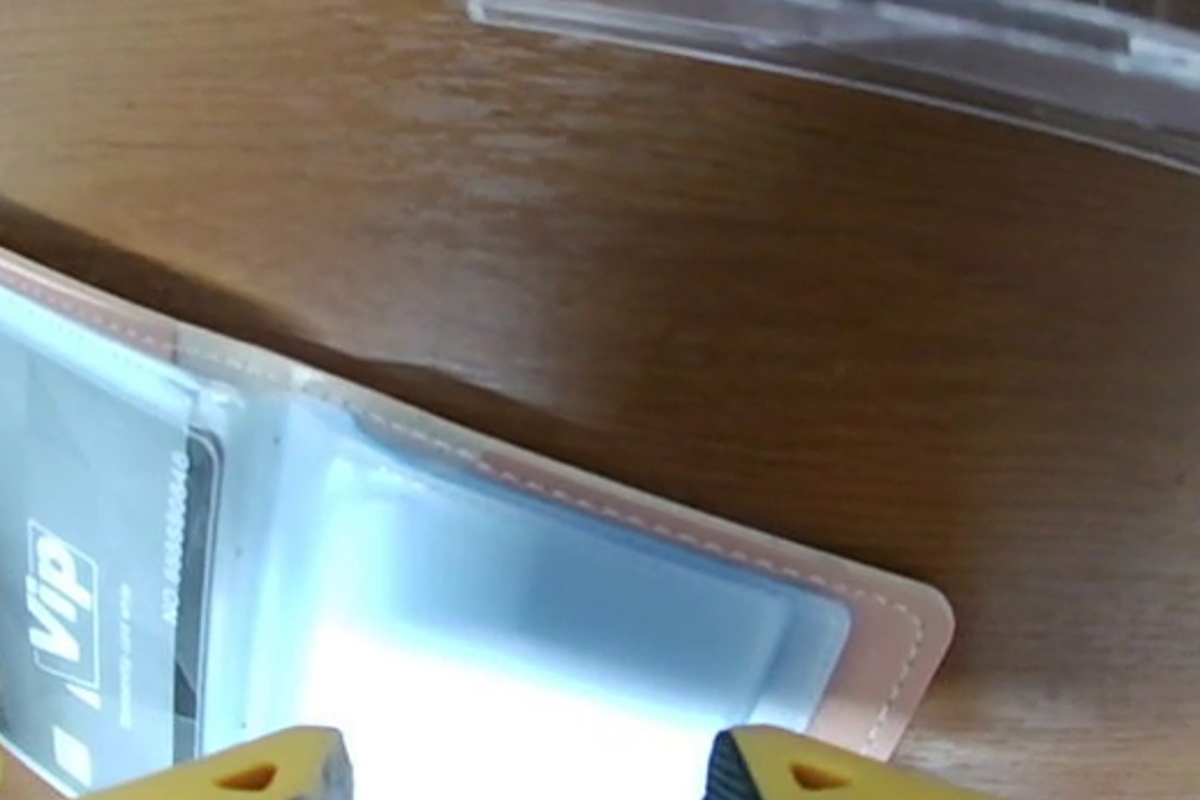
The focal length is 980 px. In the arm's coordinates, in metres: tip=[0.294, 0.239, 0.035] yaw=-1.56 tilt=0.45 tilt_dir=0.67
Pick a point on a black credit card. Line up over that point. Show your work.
Black credit card: at (82, 489)
Going straight down, the gripper lands at: (633, 645)
Gap right in the picture: about -0.080 m
Gap up in the picture: about 0.012 m
Picture right, in the arm's axes = (cos(yaw), sin(yaw)) = (cos(-1.56), sin(-1.56)) = (0.011, -1.000)
Picture up, in the arm's axes = (-sin(yaw), cos(yaw)) = (1.000, 0.011)
Move = gap right * picture right + gap up * picture up = -0.080 * (0.011, -1.000) + 0.012 * (1.000, 0.011) = (0.011, 0.080) m
Target = tip + move = (0.294, 0.239) + (0.011, 0.080) = (0.305, 0.319) m
Length of the move = sqrt(0.011^2 + 0.080^2) = 0.081 m
Lined up to begin with (within 0.02 m)? 0.081 >= 0.02, so no
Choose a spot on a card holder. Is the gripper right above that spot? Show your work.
Card holder: at (204, 542)
Going straight down, the gripper lands at: (633, 645)
Gap right in the picture: about -0.058 m
Gap up in the picture: about 0.008 m
Picture right, in the arm's axes = (cos(yaw), sin(yaw)) = (cos(-1.56), sin(-1.56)) = (0.011, -1.000)
Picture up, in the arm's axes = (-sin(yaw), cos(yaw)) = (1.000, 0.011)
Move = gap right * picture right + gap up * picture up = -0.058 * (0.011, -1.000) + 0.008 * (1.000, 0.011) = (0.007, 0.058) m
Target = tip + move = (0.294, 0.239) + (0.007, 0.058) = (0.301, 0.297) m
Length of the move = sqrt(0.007^2 + 0.058^2) = 0.058 m
Lined up (within 0.02 m)? 0.058 >= 0.02, so no
